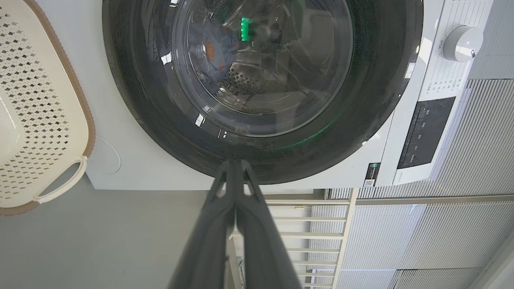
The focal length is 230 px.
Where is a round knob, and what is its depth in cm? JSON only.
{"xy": [464, 43], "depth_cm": 30.7}
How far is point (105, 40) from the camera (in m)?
0.340
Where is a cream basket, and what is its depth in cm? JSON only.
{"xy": [12, 104], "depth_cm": 38.9}
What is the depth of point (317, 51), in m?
0.385
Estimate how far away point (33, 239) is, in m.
0.423
